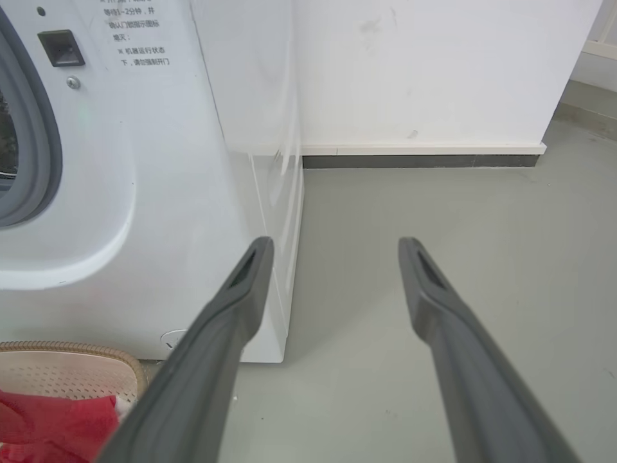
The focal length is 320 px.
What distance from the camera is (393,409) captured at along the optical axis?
1.563 feet

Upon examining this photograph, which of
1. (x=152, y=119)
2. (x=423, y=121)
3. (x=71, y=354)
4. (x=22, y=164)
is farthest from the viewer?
(x=423, y=121)

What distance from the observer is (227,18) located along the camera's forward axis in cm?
23.9

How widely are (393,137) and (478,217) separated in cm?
31.0

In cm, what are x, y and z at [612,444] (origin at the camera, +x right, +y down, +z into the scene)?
(43.7, 30.9, 40.7)

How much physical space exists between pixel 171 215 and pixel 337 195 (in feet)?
1.981

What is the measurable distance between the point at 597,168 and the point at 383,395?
3.068 feet

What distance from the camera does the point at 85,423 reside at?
448 millimetres

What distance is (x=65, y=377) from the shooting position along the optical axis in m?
0.464

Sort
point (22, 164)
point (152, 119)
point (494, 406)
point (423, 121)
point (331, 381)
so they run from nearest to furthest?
point (494, 406) → point (152, 119) → point (22, 164) → point (331, 381) → point (423, 121)

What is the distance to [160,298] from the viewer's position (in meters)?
0.386

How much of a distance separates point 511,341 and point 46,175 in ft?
2.233

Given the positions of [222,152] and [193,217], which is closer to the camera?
[222,152]

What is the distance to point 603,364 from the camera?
487mm

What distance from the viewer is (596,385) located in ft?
1.525

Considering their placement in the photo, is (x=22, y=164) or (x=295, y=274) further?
(x=295, y=274)

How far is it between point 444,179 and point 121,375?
2.751 feet

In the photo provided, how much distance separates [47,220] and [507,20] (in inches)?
35.06

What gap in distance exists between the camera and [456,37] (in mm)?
680

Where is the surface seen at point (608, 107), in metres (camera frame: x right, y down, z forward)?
(1.071, -0.446, 1.025)

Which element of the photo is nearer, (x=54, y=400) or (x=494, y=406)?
(x=494, y=406)

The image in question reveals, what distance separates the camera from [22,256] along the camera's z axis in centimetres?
38.0

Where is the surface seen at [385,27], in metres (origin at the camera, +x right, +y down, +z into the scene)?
(0.171, -0.453, 0.684)
